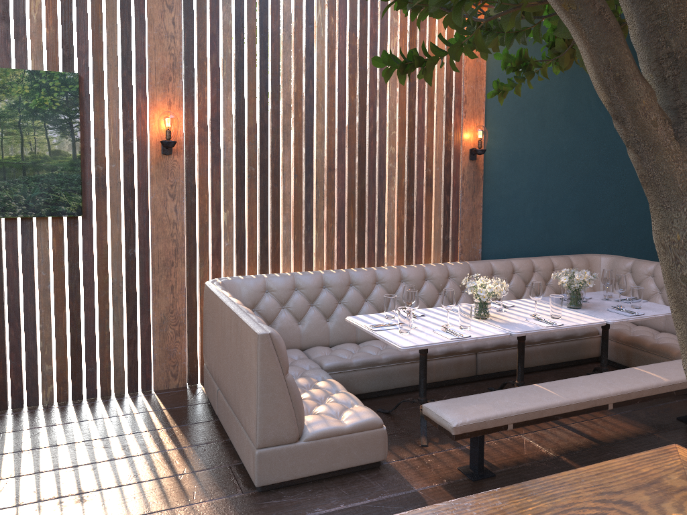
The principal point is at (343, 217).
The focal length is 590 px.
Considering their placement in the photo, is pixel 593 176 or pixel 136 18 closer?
pixel 136 18

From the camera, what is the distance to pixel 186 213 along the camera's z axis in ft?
14.9

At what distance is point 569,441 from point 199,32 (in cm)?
382

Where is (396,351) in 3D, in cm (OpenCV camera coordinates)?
(40, 102, 451)

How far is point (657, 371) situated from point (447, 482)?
5.42ft

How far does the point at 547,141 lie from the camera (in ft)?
19.4

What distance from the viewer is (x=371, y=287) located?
4.94 metres

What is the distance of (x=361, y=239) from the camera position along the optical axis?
5135 millimetres

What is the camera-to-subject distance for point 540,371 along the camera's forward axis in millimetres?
5037

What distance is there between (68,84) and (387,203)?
8.74 feet

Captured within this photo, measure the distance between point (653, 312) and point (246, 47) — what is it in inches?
143

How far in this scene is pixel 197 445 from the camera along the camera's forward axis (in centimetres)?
363

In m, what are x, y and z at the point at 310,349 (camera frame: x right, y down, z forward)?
(-0.26, 1.02, 4.60)

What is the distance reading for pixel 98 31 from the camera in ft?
13.7

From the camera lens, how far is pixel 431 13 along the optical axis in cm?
126

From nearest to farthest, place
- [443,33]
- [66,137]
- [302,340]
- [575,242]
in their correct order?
1. [66,137]
2. [302,340]
3. [443,33]
4. [575,242]

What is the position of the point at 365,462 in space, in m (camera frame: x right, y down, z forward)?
(0.12, 1.36, 3.29)

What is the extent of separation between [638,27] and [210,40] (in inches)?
175

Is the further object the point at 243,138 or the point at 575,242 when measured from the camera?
the point at 575,242

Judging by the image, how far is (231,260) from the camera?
469cm

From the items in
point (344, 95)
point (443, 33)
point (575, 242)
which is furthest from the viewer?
point (575, 242)

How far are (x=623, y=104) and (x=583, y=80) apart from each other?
6266mm

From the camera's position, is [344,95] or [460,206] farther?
[460,206]
